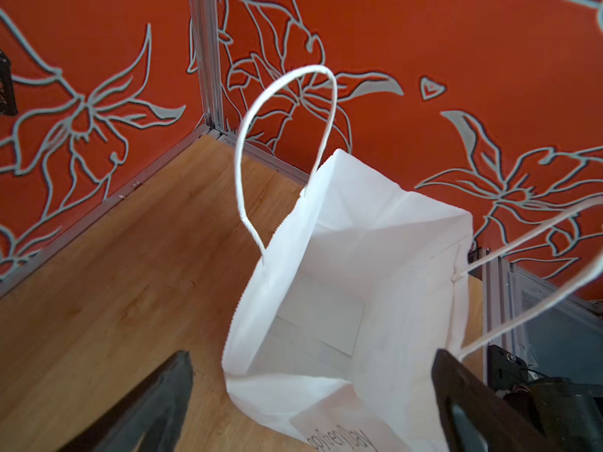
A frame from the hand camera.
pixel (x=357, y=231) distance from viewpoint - 33.5 cm
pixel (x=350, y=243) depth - 36.1 cm
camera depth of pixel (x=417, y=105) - 44.3 cm
